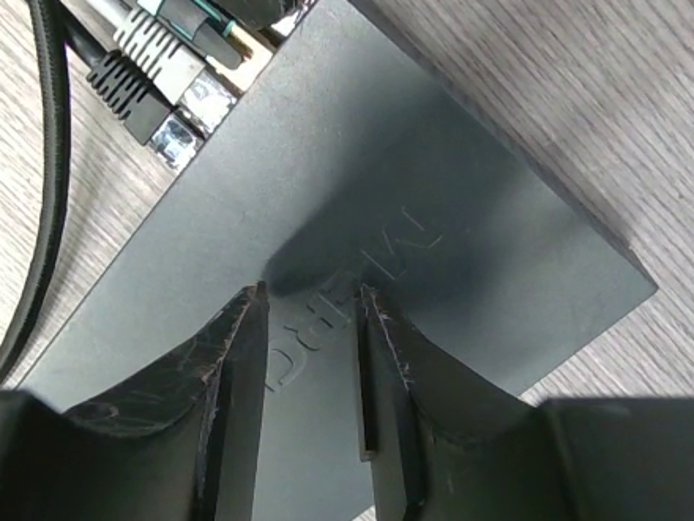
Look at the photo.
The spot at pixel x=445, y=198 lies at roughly 14.0 centimeters from the camera.
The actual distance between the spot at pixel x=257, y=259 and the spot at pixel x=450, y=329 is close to 5.0 centimeters.
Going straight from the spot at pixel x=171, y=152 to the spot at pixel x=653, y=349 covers 14.0 centimeters.
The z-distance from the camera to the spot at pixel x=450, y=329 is 15.3 centimeters.
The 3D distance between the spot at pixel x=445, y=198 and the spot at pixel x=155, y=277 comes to 7.5 centimeters.
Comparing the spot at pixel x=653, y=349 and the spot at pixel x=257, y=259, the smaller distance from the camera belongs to the spot at pixel x=257, y=259.
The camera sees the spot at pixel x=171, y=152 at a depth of 15.2 centimeters.
